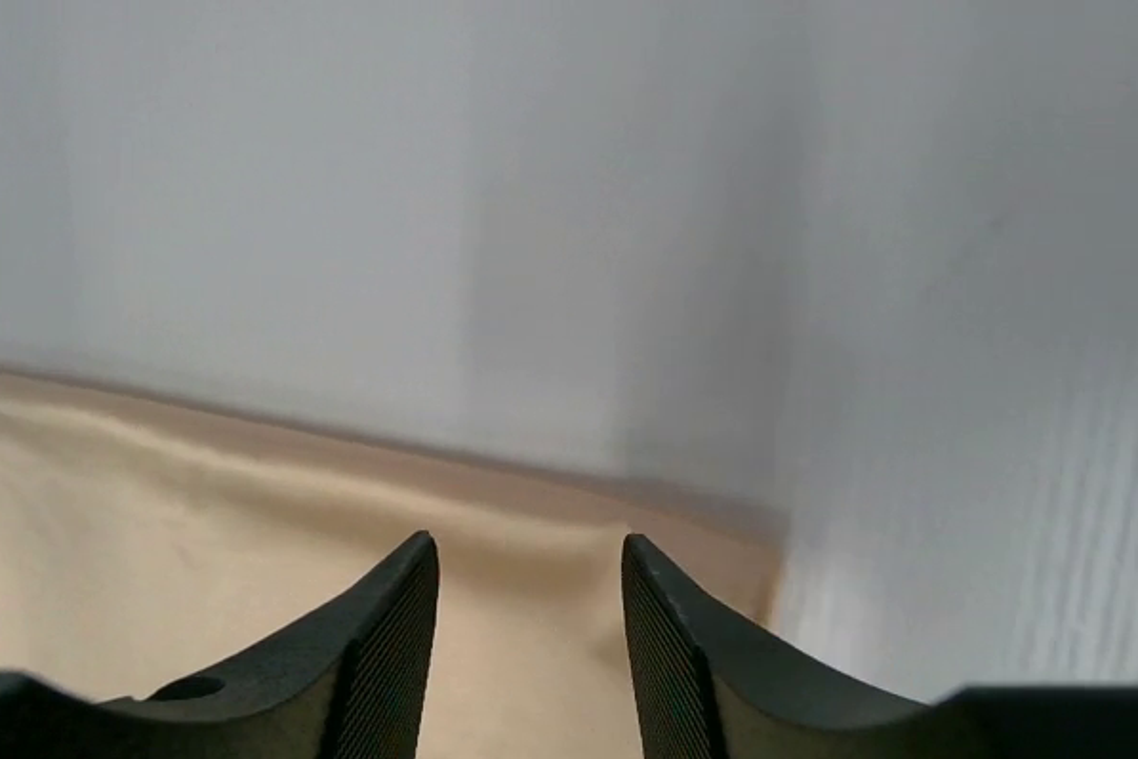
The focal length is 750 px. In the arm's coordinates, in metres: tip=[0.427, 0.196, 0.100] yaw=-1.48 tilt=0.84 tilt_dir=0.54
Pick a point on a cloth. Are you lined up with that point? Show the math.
Cloth: pixel (212, 553)
Where the gripper would land if it went straight down: (649, 484)
Gap right in the picture ≈ -0.188 m
Gap up in the picture ≈ -0.045 m
Picture right, in the arm's axes = (cos(yaw), sin(yaw)) = (cos(-1.48), sin(-1.48)) = (0.091, -0.996)
Picture up, in the arm's axes = (-sin(yaw), cos(yaw)) = (0.996, 0.091)
Move = gap right × picture right + gap up × picture up = -0.188 × (0.091, -0.996) + (-0.045) × (0.996, 0.091) = (-0.062, 0.183) m
Goal = tip + move = (0.427, 0.196) + (-0.062, 0.183) = (0.365, 0.379) m
Length of the move = √((-0.062)² + 0.183²) = 0.193 m
Lined up (within 0.02 m)? 0.193 ≥ 0.02, so no
